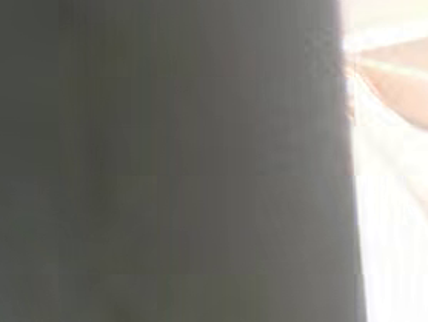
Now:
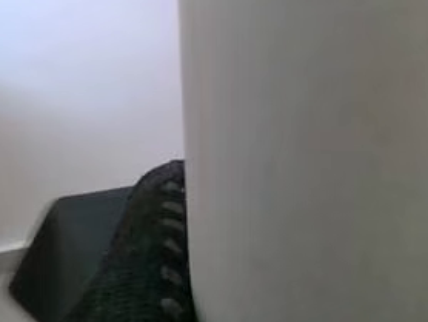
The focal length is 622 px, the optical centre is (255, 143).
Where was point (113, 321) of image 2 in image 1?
on the gripper
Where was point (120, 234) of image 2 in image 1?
on the gripper
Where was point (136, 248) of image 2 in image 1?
on the gripper
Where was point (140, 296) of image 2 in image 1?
on the gripper
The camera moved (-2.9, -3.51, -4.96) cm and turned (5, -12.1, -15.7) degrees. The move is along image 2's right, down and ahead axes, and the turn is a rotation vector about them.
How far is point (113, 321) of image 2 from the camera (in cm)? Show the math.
In image 1: it moves with the camera, so can't triangulate
Depth ≈ 6.0 cm
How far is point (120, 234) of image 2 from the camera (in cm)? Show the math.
In image 1: it moves with the camera, so can't triangulate
Depth ≈ 7.2 cm
